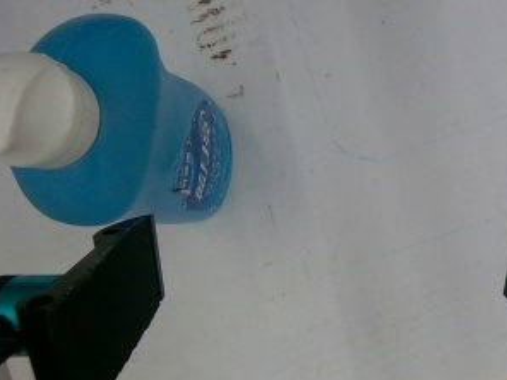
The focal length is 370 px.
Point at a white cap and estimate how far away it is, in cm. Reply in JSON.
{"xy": [26, 110], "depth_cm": 9.6}
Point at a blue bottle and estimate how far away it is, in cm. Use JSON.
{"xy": [153, 166], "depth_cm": 14.3}
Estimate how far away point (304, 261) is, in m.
0.29
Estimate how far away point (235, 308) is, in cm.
29.0
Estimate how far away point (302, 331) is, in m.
0.29
